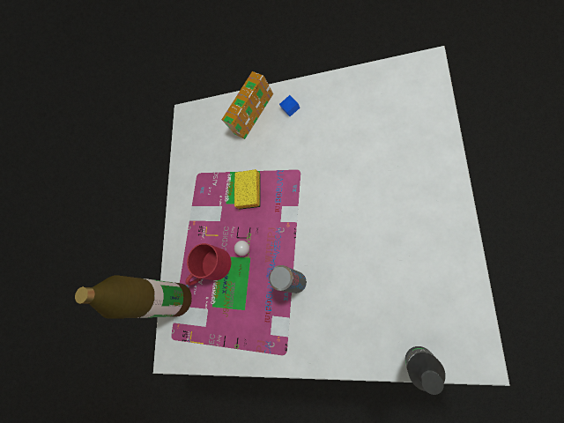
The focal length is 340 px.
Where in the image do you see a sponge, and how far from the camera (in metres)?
(247,189), 0.908 metres

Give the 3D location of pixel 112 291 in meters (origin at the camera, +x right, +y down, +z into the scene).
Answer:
(-0.337, 0.158, 0.671)

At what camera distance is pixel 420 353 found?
0.600m

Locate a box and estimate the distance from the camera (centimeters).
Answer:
[248, 105], 93.0 centimeters

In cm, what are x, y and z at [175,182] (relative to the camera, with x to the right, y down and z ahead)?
(-32.2, -8.7, 102.5)

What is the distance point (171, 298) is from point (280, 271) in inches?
11.75

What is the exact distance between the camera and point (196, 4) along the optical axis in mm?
2349

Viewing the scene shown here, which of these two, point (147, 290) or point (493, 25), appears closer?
point (147, 290)

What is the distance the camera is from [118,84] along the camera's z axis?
7.776 feet

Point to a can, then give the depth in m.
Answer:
(287,279), 0.705 m

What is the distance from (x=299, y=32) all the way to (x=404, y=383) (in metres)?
1.927

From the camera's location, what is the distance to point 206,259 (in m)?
0.920

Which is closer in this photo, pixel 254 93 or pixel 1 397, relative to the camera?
pixel 254 93

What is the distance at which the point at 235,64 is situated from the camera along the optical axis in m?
2.099

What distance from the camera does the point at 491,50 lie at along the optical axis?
164.3 cm

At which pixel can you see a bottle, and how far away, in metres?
(136,298), 0.707 metres

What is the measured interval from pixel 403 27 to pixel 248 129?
135.2 centimetres

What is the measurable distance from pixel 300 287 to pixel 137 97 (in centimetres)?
204.5

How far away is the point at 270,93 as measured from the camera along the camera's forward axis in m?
0.994

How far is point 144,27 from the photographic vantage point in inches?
96.34

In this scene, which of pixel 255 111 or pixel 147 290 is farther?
pixel 255 111
